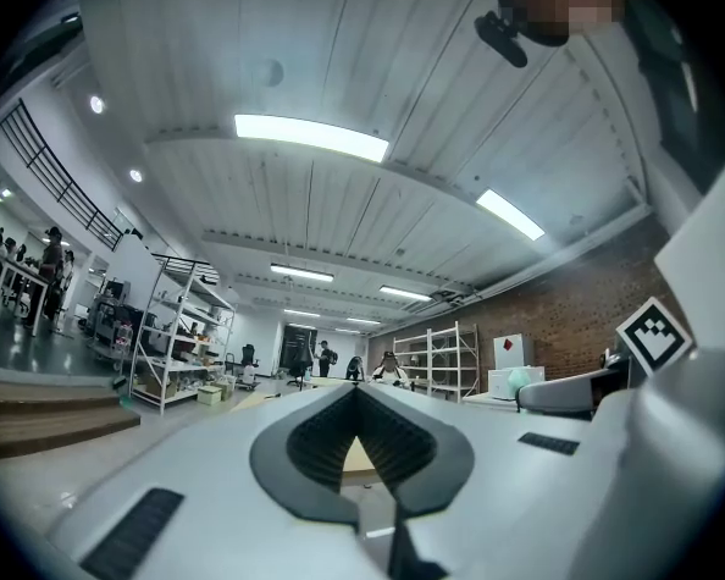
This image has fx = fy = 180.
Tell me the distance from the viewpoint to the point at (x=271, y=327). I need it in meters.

5.43 meters

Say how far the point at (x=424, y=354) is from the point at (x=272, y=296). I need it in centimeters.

488 centimeters

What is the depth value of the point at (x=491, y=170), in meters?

1.57 meters

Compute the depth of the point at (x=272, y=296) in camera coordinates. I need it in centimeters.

526 centimeters

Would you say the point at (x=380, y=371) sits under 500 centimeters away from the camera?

yes

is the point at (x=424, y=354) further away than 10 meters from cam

no

